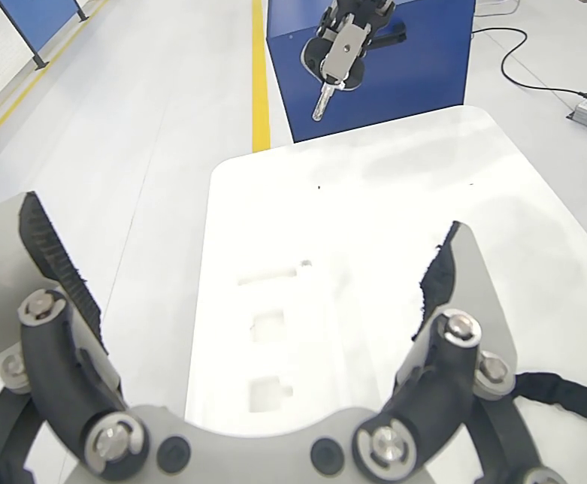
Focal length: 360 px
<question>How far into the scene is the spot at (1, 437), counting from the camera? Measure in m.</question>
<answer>Looks like 0.071 m.</answer>
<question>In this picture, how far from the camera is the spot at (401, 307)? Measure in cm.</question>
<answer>Somewhere near 53.7 cm.</answer>
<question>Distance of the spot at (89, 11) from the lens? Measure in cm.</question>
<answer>I'd estimate 442.2 cm.</answer>
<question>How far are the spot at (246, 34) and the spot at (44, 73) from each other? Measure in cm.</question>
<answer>They're about 235.9 cm apart.</answer>
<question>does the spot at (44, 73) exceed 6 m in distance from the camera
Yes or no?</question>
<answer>No</answer>
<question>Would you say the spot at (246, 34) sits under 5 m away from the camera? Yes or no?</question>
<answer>Yes</answer>
